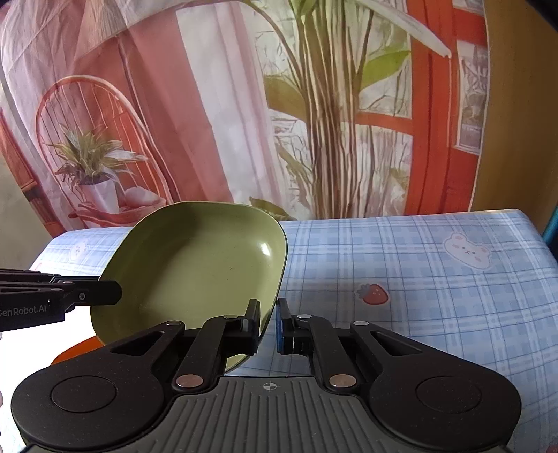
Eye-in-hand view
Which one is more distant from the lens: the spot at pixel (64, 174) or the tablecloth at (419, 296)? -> The spot at pixel (64, 174).
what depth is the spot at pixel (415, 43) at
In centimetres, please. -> Roughly 19.8 centimetres.
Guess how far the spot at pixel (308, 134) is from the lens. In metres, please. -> Roughly 0.334 metres.
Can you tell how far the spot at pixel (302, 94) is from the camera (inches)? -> Roughly 11.7 inches.
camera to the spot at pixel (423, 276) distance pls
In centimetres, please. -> Roughly 23.8 centimetres.
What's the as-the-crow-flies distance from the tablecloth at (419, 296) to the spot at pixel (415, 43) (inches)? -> Roughly 11.4 inches.
